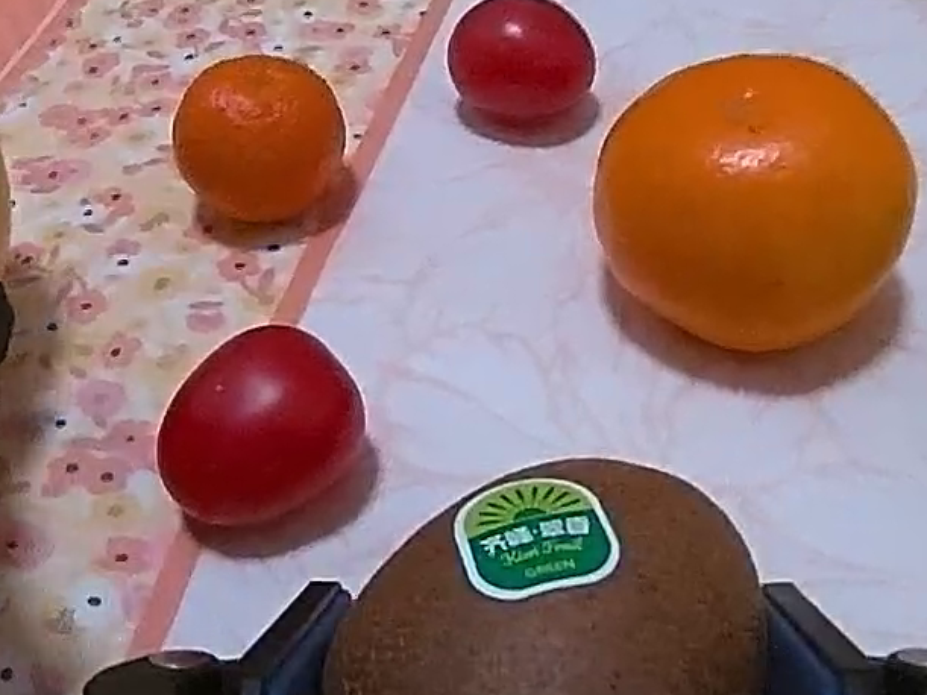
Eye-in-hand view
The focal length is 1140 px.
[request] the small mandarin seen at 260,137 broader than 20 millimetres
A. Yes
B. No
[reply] A
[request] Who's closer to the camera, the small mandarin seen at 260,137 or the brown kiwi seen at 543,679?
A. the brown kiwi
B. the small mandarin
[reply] A
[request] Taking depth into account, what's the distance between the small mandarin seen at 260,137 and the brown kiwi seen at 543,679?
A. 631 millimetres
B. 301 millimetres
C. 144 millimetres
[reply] C
